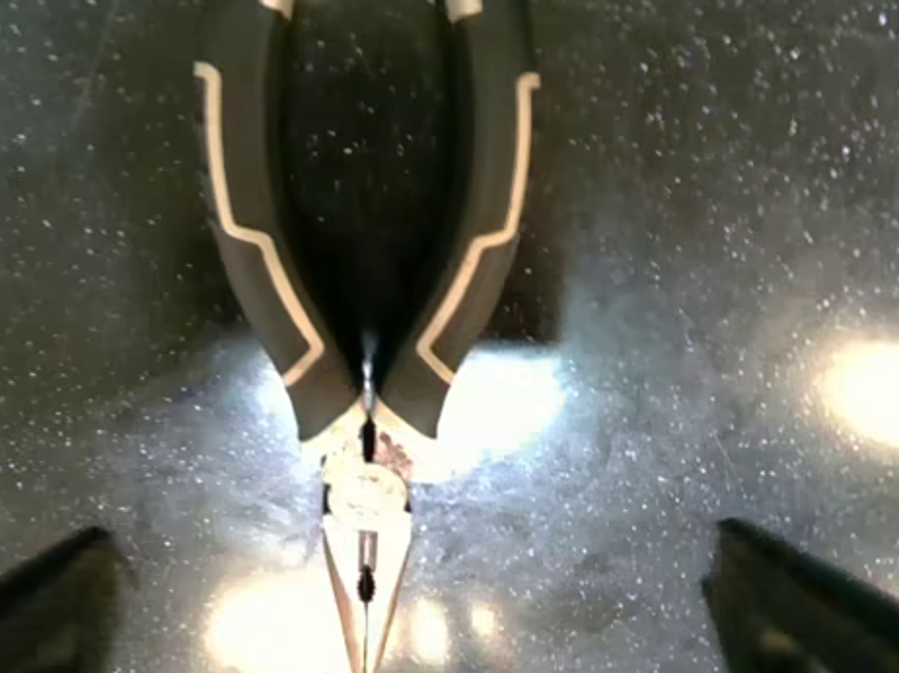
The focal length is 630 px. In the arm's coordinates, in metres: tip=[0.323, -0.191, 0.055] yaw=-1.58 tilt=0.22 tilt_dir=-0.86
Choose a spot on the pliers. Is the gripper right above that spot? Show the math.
Pliers: at (368, 417)
Going straight down, the gripper lands at: (385, 473)
Error right in the picture ≈ -0.003 m
Error up in the picture ≈ 0.010 m
Picture right, in the arm's axes = (cos(yaw), sin(yaw)) = (cos(-1.58), sin(-1.58)) = (-0.009, -1.000)
Picture up, in the arm's axes = (-sin(yaw), cos(yaw)) = (1.000, -0.009)
Move = error right * picture right + error up * picture up = -0.003 * (-0.009, -1.000) + 0.010 * (1.000, -0.009) = (0.010, 0.003) m
Goal = tip + move = (0.323, -0.191) + (0.010, 0.003) = (0.333, -0.188) m
Length of the move = sqrt(0.010^2 + 0.003^2) = 0.010 m
Lined up (within 0.02 m)? 0.010 < 0.02, so yes
